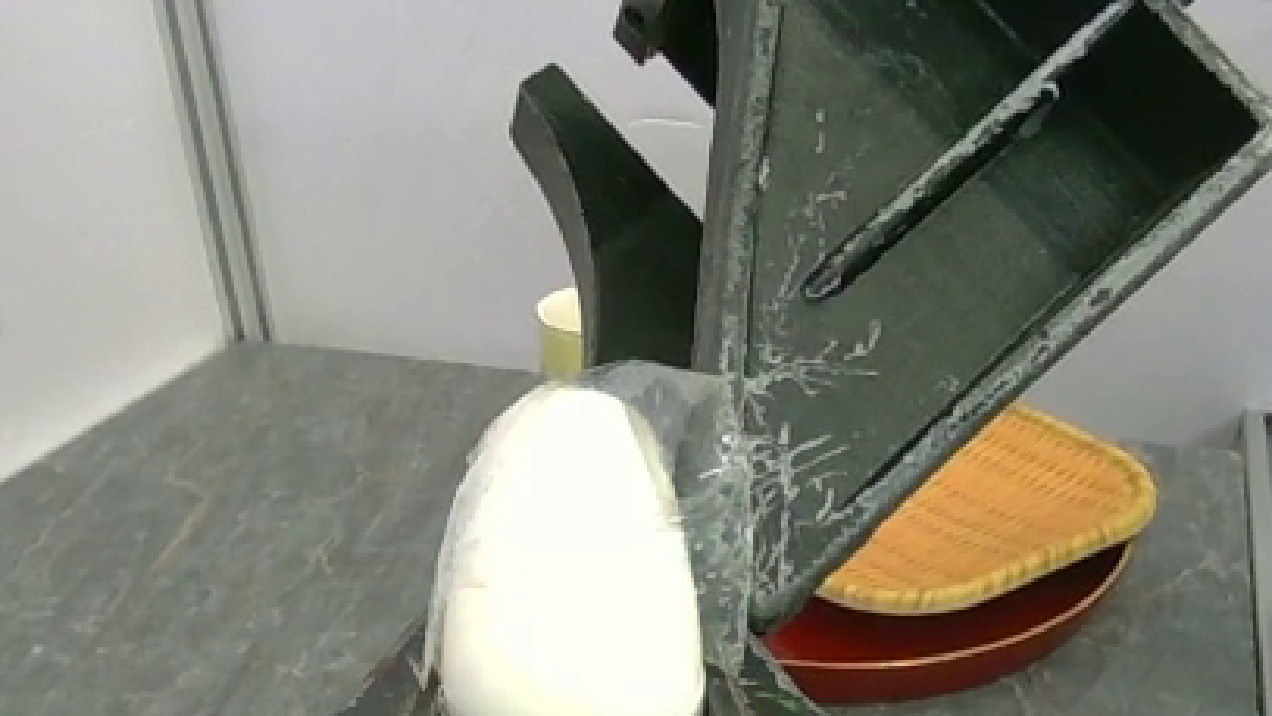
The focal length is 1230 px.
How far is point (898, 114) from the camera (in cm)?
14.3
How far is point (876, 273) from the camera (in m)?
0.139
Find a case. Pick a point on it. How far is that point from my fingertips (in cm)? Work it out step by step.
Where the fingertips would meet: pixel (585, 629), depth ≈ 14.9 cm
Case: pixel (573, 626), depth ≈ 10.5 cm
Ahead = object depth − fingertip depth = 10.5 − 14.9 = -4.4 cm
Right of the fingertips ≈ -0.1 cm
Down from the fingertips ≈ -0.6 cm
Total distance = √(ahead² + right² + down²) = √((-4.4)² + (-0.1)² + (-0.6)²) = 4.4 cm
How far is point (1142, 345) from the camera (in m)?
0.746
